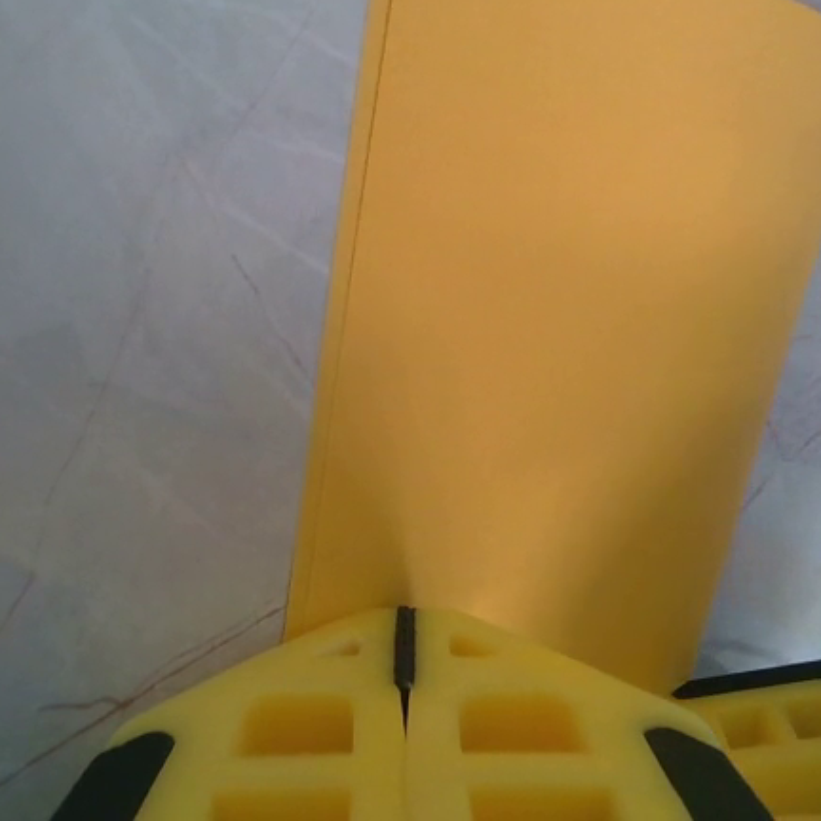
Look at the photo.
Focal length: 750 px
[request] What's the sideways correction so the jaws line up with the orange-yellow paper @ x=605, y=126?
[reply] right 1.0 inches
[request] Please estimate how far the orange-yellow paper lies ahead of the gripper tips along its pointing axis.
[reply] 1.1 inches
